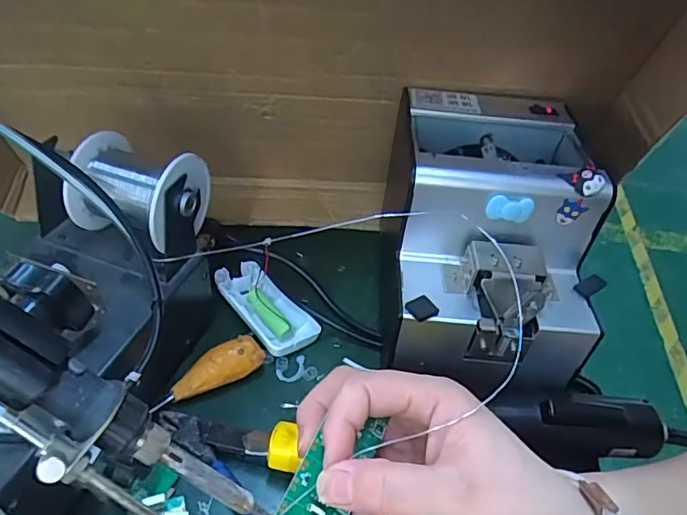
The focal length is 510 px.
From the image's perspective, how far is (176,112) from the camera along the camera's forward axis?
41.7cm

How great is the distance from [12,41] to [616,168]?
17.69 inches

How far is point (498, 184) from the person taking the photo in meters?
0.314

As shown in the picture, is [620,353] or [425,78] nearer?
[425,78]

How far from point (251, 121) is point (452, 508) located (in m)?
0.333

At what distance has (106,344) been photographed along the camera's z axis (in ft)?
0.950

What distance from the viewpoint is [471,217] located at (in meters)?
0.329

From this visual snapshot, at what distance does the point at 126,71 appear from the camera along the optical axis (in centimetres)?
37.5

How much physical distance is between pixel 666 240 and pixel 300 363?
5.570 feet

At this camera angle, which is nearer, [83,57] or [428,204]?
[428,204]

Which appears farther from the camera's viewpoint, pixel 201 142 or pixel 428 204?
pixel 201 142

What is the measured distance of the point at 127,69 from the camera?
0.372 meters

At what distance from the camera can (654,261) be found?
1633 millimetres

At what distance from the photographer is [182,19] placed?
1.103ft

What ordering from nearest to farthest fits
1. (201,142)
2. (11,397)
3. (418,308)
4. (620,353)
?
(11,397)
(418,308)
(201,142)
(620,353)

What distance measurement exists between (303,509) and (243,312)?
18.2cm

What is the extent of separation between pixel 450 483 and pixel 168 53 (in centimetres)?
32.7

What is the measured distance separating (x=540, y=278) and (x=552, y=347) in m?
0.045

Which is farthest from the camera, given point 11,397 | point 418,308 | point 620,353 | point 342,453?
point 620,353

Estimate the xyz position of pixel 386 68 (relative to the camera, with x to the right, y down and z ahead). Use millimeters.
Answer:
(32, -140, 379)

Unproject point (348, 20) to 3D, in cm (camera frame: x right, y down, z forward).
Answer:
(0.3, -15.6, 33.6)

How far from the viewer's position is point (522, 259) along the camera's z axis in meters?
0.321

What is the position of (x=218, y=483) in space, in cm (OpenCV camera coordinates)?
(-4.8, 8.7, 19.5)
